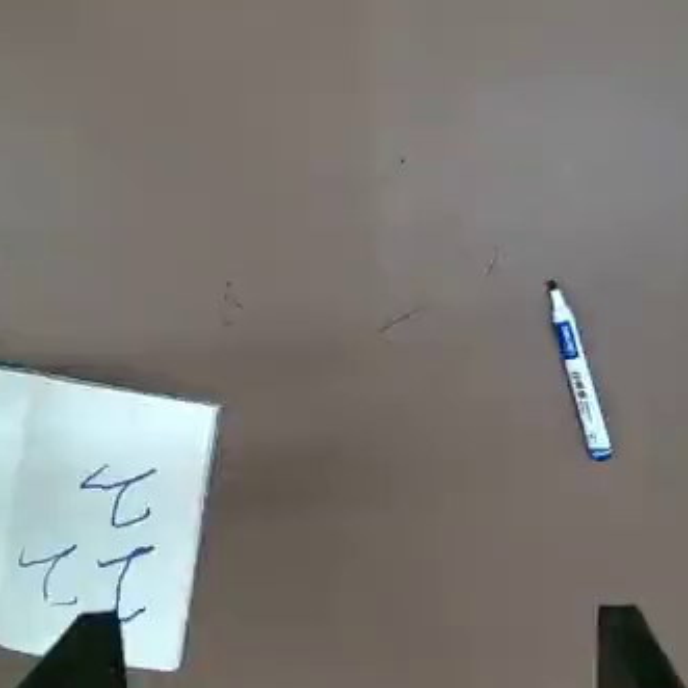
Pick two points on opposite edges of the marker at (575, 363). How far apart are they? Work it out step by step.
True size ~ 13.7 cm
Edge pixels: (552, 280), (603, 460)
Apparent size = sqrt((603 - 552)**2 + (460 - 280)**2) = 187 px
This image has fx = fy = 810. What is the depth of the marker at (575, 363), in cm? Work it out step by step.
Depth = focal length * true size / apparent size = 810 * 13.7 / 187 = 59.3 cm
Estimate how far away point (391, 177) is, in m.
0.58
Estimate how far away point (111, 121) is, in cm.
57.8
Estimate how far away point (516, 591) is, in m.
0.61
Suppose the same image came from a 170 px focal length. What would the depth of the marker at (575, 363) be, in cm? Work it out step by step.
Depth = focal length * true size / apparent size = 170 * 13.7 / 187 = 12.5 cm
